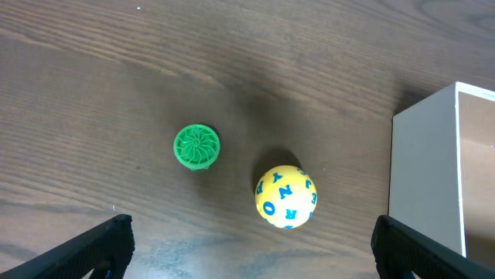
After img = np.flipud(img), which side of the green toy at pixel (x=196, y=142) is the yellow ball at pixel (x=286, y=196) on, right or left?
right
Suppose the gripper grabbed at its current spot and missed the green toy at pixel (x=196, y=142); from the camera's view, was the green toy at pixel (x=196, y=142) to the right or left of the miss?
left
